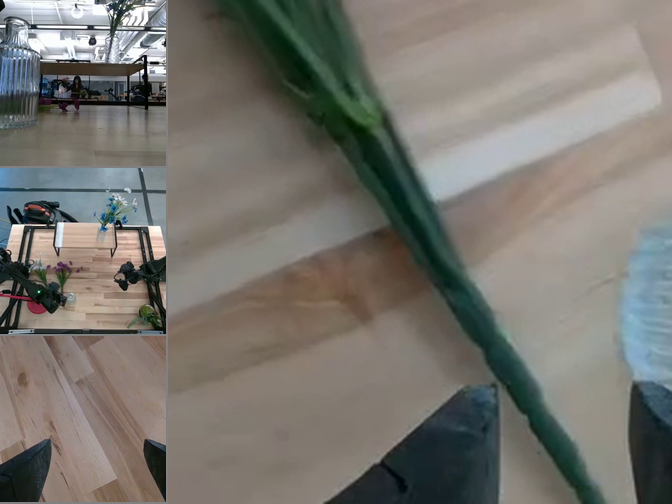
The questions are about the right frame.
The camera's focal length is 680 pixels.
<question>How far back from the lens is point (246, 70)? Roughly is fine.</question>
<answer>It's 0.13 m away.</answer>
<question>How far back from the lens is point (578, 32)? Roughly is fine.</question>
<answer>It's 0.16 m away.</answer>
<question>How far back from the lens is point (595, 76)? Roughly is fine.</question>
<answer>It's 0.16 m away.</answer>
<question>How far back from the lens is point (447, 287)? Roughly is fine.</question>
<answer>It's 0.14 m away.</answer>
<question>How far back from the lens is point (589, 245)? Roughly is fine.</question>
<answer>It's 0.16 m away.</answer>
